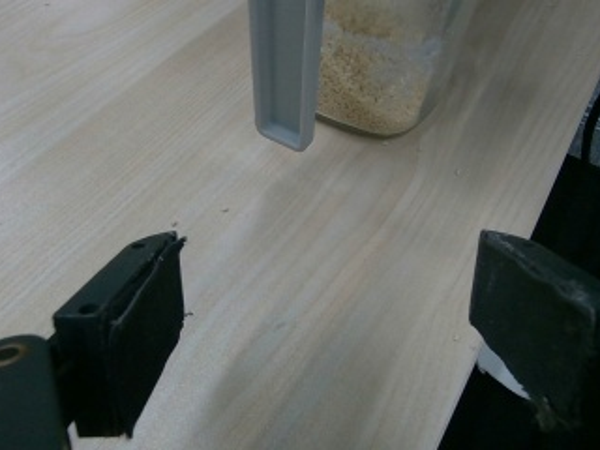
<question>Along the viewing direction, how far away is the surface at (x=514, y=154)?
a: 17.5 cm
b: 35.1 cm
c: 24.8 cm</question>
<answer>a: 17.5 cm</answer>
<question>Let me know the depth of the surface at (x=332, y=145).
a: 11.4 cm
b: 17.6 cm</question>
<answer>b: 17.6 cm</answer>
<question>Check whether the distance from the camera to the surface at (x=171, y=192) is below 10 cm.
a: Yes
b: No</question>
<answer>b: No</answer>
<question>Quick one: depth of the surface at (x=374, y=323)?
a: 13.5 cm
b: 6.6 cm</question>
<answer>a: 13.5 cm</answer>
<question>How do the surface at (x=29, y=173) and the surface at (x=548, y=338) compare, which is closer to the camera?
a: the surface at (x=548, y=338)
b: the surface at (x=29, y=173)</question>
<answer>a: the surface at (x=548, y=338)</answer>
